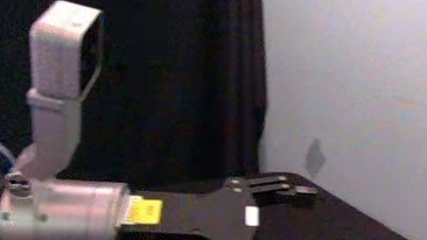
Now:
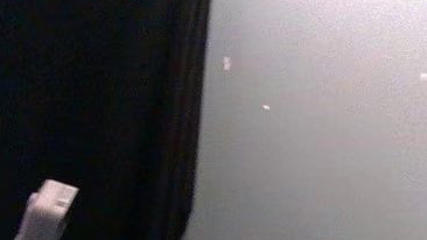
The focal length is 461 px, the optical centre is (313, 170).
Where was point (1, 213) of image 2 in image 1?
hidden
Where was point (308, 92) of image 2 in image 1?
out of view
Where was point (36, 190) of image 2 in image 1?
[103, 101]
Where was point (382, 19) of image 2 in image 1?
out of view
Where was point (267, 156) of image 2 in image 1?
[345, 20]
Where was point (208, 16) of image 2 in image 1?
out of view
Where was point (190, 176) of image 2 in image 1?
[260, 68]
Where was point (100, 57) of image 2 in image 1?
out of view
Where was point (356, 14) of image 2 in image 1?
out of view
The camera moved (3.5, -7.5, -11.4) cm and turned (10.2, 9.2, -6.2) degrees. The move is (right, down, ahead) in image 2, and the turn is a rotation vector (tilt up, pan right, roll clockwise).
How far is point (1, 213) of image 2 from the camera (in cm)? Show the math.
Same point in image 1: hidden, so can't triangulate
Depth ≈ 91.2 cm
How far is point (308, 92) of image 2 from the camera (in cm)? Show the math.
Same point in image 1: out of view, so can't triangulate
Depth ≈ 75.1 cm
